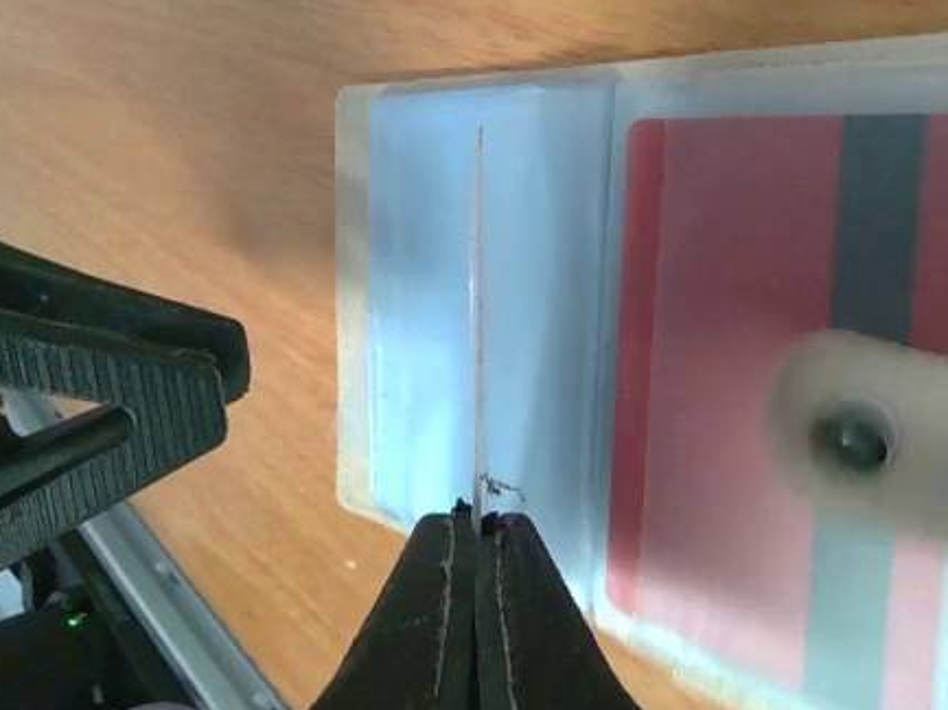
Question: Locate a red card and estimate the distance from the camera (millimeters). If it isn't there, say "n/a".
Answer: (760, 371), 130 millimetres

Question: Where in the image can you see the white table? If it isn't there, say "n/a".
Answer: n/a

